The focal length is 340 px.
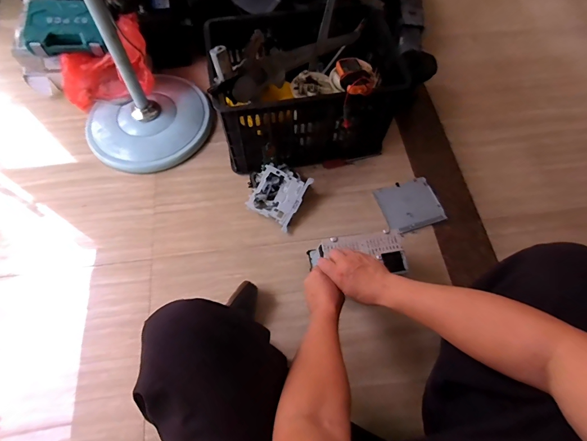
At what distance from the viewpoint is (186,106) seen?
1119 mm

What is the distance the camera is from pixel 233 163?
3.434 ft

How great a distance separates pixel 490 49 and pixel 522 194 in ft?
2.039

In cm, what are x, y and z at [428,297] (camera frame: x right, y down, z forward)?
(19.7, 11.2, 49.3)

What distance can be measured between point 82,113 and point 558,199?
64.14 inches

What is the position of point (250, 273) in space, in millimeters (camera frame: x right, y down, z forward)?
(-116, 142, 917)

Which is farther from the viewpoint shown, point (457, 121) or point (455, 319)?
point (457, 121)

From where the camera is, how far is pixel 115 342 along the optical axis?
807 mm

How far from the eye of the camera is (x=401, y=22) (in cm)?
124.5

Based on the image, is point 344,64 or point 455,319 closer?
point 455,319

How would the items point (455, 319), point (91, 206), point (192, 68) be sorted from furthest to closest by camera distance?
point (192, 68) > point (91, 206) > point (455, 319)

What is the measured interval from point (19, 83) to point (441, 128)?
4.954 feet

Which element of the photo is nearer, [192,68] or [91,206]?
[91,206]

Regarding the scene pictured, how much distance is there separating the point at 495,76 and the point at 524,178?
1.351 ft

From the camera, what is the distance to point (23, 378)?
0.817m

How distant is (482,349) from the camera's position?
1.399ft

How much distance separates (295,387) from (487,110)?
1.156 m

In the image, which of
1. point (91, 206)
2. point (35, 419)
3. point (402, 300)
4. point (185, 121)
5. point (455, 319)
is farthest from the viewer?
point (185, 121)

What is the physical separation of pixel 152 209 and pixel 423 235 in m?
0.795

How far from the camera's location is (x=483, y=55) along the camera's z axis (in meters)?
1.284

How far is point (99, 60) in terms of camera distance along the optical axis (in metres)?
1.083

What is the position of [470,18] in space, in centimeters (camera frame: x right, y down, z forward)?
(75.3, -85.8, 144.3)

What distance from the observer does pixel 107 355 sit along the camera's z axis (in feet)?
2.575
